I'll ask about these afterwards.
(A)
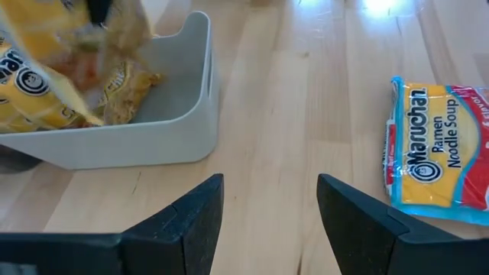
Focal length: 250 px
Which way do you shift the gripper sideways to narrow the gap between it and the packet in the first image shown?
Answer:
right
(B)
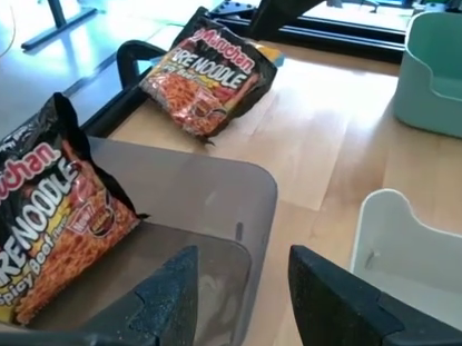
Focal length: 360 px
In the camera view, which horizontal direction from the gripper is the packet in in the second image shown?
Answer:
left
